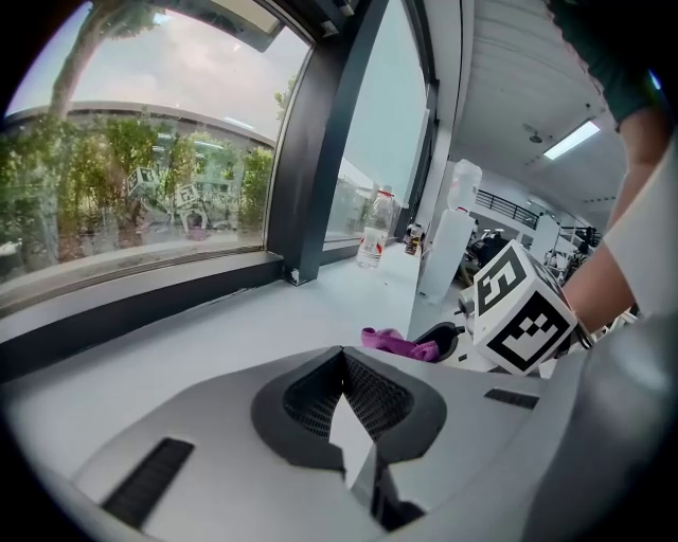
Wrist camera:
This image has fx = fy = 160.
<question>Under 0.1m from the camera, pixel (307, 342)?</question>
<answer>No</answer>
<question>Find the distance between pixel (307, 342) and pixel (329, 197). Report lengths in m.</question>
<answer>0.283m</answer>
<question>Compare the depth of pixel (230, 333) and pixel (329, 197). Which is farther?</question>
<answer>Pixel (329, 197)</answer>
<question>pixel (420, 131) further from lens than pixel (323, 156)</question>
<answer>Yes</answer>
